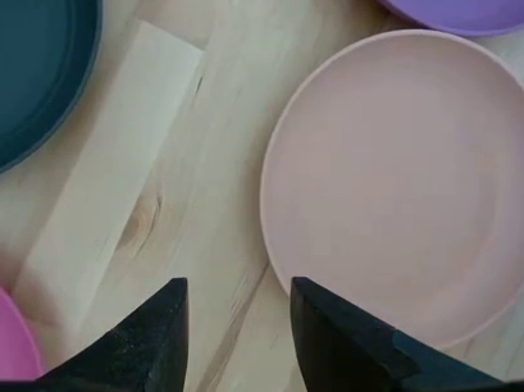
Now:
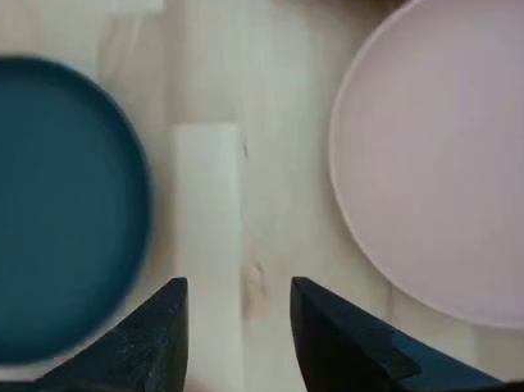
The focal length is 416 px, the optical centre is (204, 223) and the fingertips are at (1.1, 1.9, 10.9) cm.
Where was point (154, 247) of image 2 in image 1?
[64, 127]
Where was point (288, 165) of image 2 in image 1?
[232, 117]
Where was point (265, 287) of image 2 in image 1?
[155, 224]
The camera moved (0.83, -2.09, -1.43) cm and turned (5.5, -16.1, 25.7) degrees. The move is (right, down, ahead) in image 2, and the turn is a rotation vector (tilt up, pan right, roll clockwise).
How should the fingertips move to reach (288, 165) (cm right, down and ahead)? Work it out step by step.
In image 1: (232, 117)
Lens distortion: small
With the camera's turn undone = (232, 117) rotated by (-5.5, 16.1, -25.7) degrees = (306, 126)
Shift in y = 126 - 165 = -39 px
Pixels from centre = 126 - 223 = -97 px
Depth = (focal length * move down - pixels from centre * move ahead) / shift = (416 * (-2.09) - (-97) * (-1.43)) / (-39) = (-869.44 - 138.71) / (-39) = -1008.15 / (-39) = 25.8 cm
Right of the camera = (x - centre x) * depth / focal length = (288 - 204) * 25.8 / 416 = 5.2 cm
Down from the camera = (y - centre y) * depth / focal length = (165 - 223) * 25.8 / 416 = -3.6 cm
From the fingertips = (right, down, depth) - fingertips = (5.2, -3.6, 25.8) - (1.1, 1.9, 10.9) = (4.1, -5.5, 14.9) cm
Between the fingers? no
